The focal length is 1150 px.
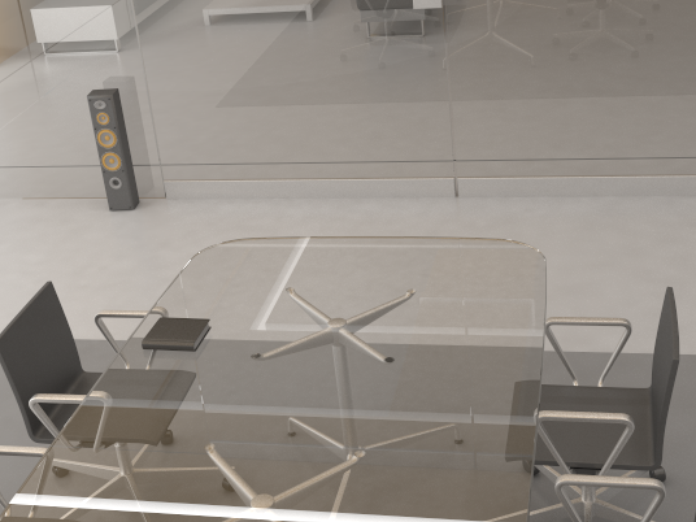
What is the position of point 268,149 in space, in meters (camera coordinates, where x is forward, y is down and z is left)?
(6.45, -0.63, 0.45)

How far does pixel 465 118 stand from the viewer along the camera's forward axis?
6.12 metres

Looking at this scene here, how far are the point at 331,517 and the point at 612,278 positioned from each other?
2792 mm

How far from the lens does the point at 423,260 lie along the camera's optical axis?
13.6ft

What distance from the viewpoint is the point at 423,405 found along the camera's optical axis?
333 cm

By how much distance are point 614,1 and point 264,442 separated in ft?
11.1

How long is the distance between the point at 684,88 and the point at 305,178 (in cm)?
210

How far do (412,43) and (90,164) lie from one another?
2.09 meters

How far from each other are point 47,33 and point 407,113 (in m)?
2.08

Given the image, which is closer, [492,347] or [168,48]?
[492,347]

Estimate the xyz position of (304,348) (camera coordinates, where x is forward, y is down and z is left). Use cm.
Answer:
(367, 28, 14)

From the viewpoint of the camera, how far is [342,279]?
4061 mm

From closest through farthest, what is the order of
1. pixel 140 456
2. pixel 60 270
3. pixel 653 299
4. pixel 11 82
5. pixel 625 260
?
pixel 140 456 < pixel 653 299 < pixel 625 260 < pixel 60 270 < pixel 11 82

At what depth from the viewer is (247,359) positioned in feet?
12.0

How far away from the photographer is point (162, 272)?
19.3ft

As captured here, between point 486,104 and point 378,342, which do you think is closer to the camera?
point 378,342

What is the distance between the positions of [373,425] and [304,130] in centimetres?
331

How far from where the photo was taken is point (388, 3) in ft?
19.4

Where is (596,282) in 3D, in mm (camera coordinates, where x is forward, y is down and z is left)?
(5342, 97, -1147)

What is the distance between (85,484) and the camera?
316 centimetres

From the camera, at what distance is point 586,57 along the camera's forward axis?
5836 mm

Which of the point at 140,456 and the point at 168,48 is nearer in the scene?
the point at 140,456

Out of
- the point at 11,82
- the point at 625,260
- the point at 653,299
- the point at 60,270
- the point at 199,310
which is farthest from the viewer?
the point at 11,82
